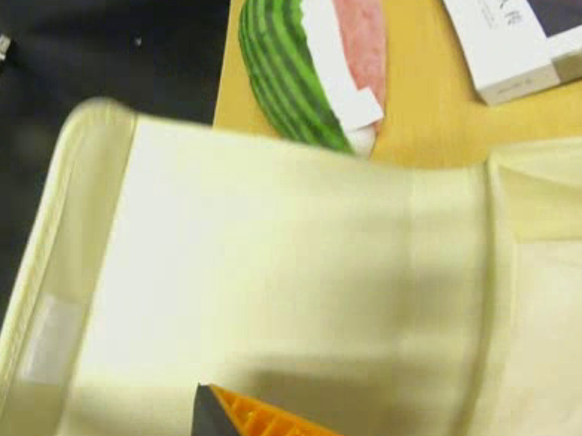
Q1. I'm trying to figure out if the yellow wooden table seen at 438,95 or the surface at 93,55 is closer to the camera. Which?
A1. The yellow wooden table seen at 438,95.

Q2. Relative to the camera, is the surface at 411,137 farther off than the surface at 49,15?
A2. No.

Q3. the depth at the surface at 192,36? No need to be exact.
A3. 80 centimetres.

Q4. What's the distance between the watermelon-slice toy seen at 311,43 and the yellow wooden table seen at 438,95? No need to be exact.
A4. 15 centimetres.

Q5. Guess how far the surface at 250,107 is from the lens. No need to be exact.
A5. 67 centimetres.

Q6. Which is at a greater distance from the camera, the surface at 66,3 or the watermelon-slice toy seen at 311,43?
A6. The surface at 66,3.

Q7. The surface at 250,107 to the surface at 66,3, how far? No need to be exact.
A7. 38 centimetres.

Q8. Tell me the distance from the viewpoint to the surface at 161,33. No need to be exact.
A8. 78 centimetres.

